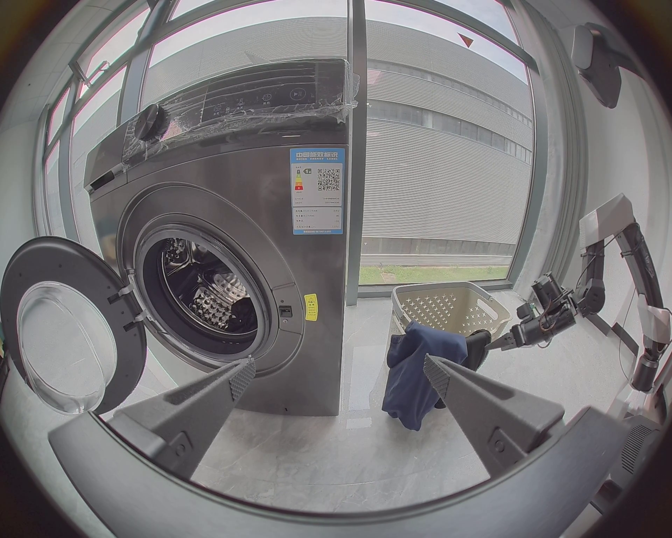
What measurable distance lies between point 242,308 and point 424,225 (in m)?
1.05

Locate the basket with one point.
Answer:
(449, 308)

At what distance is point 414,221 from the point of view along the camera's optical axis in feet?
3.35

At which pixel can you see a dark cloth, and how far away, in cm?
(240, 312), 49.2 cm

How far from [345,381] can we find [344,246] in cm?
59.9

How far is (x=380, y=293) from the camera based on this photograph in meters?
1.13

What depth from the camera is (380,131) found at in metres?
0.79

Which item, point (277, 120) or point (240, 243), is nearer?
point (277, 120)

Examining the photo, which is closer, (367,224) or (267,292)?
(267,292)

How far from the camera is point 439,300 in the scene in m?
0.64

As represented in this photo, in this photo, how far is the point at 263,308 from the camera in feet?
0.96

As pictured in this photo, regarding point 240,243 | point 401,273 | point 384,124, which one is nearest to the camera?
point 240,243

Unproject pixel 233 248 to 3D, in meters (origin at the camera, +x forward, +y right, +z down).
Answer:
(0.252, -0.155, -0.031)

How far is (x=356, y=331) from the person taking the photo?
2.884 feet

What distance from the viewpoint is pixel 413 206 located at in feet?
3.21

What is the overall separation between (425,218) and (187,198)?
3.683 feet

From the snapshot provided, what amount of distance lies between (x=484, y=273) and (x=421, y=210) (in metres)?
0.86

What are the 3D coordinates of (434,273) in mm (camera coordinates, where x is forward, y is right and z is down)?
(1203, 704, 36)

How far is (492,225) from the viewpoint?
104.9 centimetres
